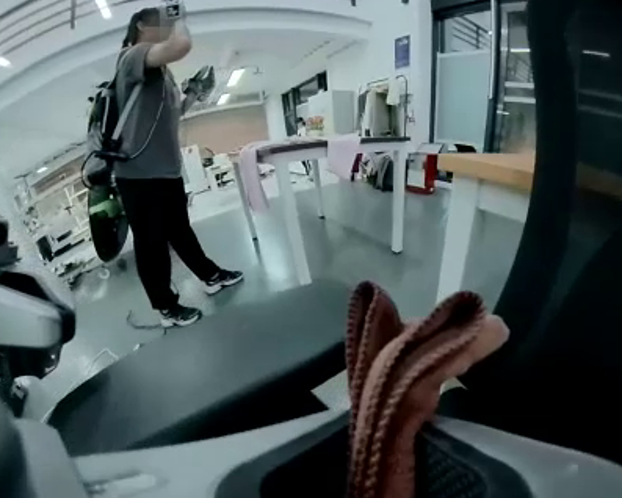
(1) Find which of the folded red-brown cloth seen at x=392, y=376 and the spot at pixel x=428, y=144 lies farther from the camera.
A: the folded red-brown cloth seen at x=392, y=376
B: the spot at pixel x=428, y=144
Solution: B
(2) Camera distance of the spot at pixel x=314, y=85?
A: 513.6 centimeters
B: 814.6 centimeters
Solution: A
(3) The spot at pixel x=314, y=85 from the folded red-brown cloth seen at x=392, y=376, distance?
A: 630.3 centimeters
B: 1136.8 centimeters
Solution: A
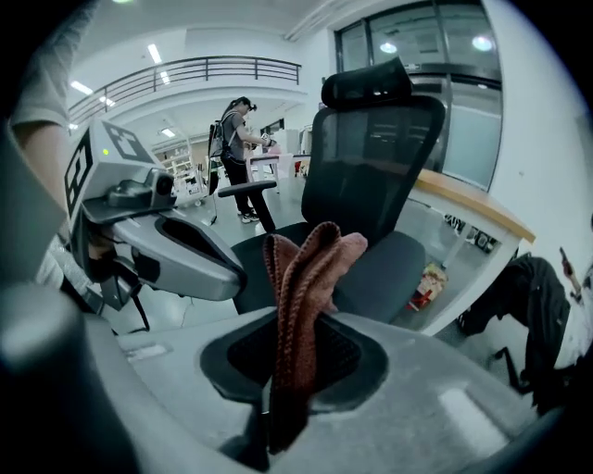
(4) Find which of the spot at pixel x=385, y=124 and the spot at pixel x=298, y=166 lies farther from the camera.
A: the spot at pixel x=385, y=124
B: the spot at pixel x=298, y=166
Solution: B
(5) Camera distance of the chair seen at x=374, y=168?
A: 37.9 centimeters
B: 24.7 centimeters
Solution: A
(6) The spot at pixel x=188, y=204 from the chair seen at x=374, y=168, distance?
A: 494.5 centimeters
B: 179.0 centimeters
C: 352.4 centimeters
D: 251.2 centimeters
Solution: C
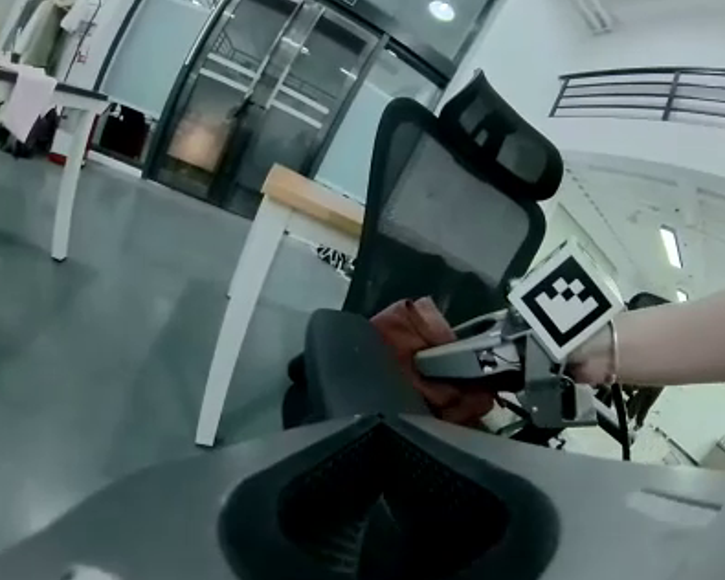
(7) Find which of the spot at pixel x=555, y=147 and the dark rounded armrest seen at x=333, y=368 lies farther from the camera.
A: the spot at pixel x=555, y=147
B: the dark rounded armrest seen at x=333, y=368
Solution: A
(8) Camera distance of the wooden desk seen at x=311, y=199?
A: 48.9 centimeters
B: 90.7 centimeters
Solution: A
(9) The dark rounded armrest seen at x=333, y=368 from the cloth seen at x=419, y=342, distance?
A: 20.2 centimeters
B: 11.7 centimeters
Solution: B
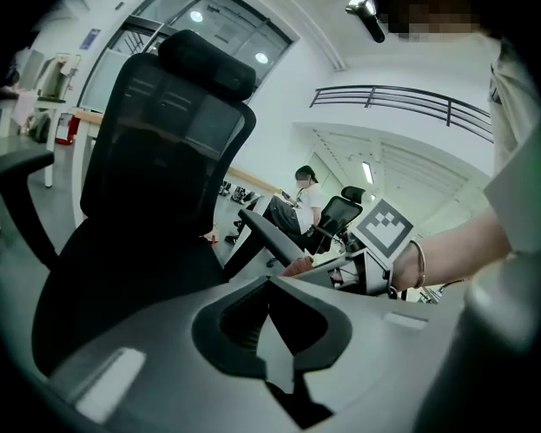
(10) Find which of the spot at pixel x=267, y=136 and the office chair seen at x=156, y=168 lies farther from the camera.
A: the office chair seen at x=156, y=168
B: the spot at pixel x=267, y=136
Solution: B
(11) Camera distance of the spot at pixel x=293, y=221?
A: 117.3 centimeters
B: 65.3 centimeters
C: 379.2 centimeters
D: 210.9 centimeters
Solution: A
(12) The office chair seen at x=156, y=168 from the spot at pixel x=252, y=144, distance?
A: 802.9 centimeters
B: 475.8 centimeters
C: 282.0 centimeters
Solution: C
